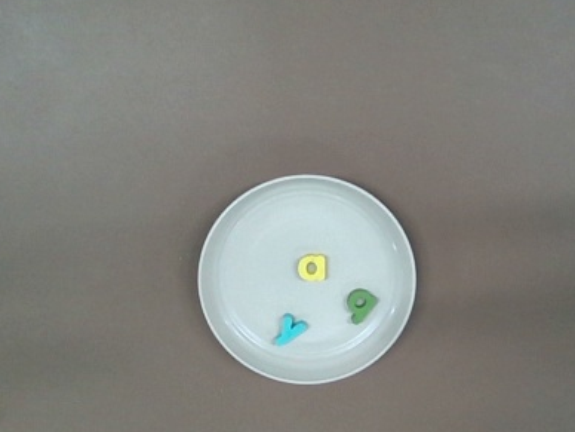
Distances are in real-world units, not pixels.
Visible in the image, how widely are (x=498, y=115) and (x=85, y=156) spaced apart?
374mm

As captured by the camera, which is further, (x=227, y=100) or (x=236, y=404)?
(x=236, y=404)

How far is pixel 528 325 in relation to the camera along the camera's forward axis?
1.778ft

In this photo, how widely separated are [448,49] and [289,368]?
0.326 m

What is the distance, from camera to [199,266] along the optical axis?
20.58 inches

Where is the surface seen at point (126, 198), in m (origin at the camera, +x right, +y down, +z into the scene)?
(-0.146, -0.015, 0.544)

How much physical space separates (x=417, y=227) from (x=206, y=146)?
0.207 meters

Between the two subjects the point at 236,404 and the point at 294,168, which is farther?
the point at 236,404

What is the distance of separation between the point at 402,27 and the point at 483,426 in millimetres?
399

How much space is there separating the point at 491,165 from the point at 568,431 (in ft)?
0.965

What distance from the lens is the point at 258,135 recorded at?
1.727ft

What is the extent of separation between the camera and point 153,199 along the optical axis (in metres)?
0.542

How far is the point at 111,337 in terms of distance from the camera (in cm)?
57.0

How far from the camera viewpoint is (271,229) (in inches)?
21.00

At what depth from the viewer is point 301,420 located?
575 mm

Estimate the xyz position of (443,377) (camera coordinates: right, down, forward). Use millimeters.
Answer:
(158, 163, 557)

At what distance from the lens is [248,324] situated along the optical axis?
550mm

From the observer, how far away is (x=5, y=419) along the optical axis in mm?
594

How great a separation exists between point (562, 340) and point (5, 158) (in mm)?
556

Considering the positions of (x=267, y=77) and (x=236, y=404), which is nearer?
(x=267, y=77)

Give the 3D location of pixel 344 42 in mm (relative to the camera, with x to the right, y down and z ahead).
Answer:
(50, -149, 508)
